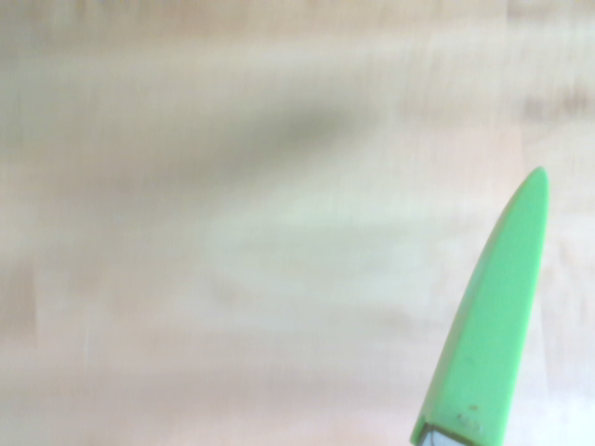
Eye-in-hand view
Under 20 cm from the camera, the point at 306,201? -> no
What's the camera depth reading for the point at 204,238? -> 28.6 cm
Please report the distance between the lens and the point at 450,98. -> 29.1 cm
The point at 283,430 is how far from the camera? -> 28.3 cm
